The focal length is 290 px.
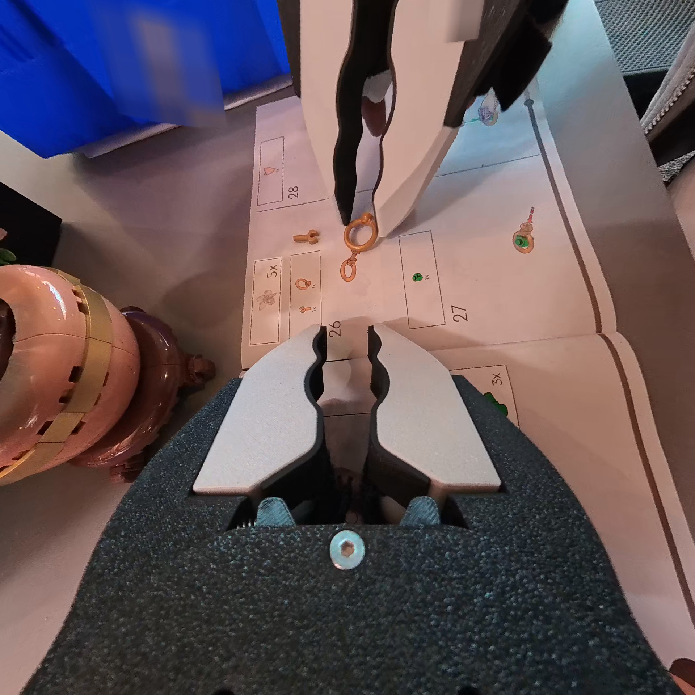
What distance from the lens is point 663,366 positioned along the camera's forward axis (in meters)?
0.117

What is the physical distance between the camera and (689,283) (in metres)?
0.123

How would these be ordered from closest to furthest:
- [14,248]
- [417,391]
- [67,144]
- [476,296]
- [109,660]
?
[109,660] < [417,391] < [476,296] < [14,248] < [67,144]

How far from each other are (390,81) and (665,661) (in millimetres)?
261

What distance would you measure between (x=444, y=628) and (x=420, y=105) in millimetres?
145

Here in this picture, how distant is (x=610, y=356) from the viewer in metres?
0.122

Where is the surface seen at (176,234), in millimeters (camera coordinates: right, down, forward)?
(-115, -76, 196)

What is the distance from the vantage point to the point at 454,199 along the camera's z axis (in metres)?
0.158

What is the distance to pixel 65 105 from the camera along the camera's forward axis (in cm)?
20.4

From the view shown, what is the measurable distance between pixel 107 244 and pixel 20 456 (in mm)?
170

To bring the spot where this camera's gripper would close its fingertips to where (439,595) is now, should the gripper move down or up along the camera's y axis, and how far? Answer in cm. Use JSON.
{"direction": "down", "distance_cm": 4.7}

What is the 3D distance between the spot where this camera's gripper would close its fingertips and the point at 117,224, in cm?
19.7

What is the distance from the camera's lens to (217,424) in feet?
0.259

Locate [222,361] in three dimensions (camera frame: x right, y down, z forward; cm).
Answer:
(-6.9, 0.8, 16.2)

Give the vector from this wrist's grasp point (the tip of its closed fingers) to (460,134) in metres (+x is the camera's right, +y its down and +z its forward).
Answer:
(0.065, -0.114, 0.025)

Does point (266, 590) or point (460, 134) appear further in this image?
point (460, 134)

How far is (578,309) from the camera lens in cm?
13.0

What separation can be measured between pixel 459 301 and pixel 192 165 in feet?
0.694

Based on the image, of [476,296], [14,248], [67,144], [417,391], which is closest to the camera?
[417,391]

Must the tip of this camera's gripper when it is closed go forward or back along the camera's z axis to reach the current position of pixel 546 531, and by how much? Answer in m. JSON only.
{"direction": "back", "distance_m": 0.089}

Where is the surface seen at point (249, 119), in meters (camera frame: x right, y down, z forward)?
(-0.072, -0.166, 0.213)

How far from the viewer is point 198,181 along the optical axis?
20.6 centimetres

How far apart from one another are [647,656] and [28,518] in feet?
0.830

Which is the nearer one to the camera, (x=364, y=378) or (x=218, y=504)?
(x=218, y=504)

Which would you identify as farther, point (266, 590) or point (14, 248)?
point (14, 248)

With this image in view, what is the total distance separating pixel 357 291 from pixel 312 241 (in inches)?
1.67

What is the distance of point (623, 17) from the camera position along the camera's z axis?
24.4 cm
